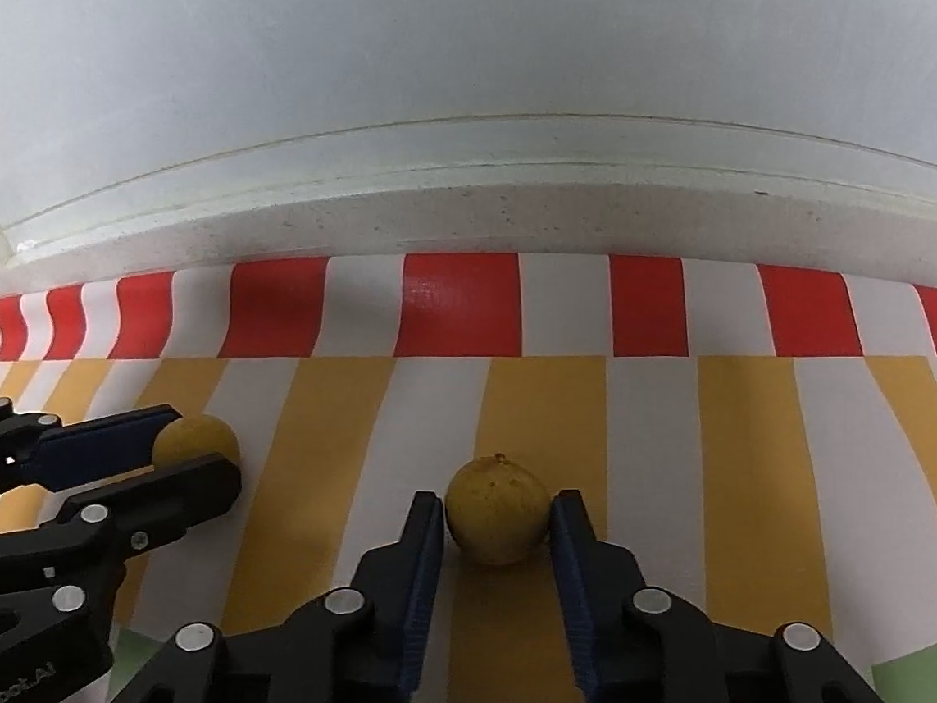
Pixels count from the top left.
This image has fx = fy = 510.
[request] Would you say the greenish-yellow fruit at column 495, row 499 or the striped cloth is farther from the camera?
[reply] the striped cloth
[request] Before the grasp: does the greenish-yellow fruit at column 495, row 499 fit within a 0.01m grip aperture? Write 1 for yes and 0 for no.
[reply] 0
